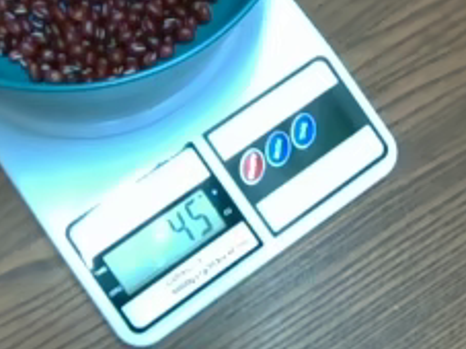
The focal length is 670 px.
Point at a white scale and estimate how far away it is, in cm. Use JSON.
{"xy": [173, 185], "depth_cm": 29.3}
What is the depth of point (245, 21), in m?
0.303
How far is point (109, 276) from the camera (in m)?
0.286
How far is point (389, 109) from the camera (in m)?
0.328
